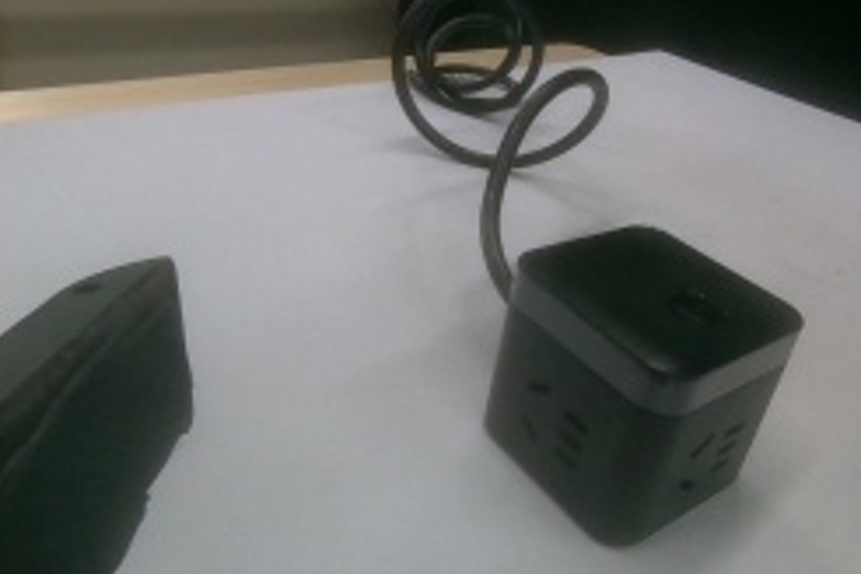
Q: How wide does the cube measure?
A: 0.075 m
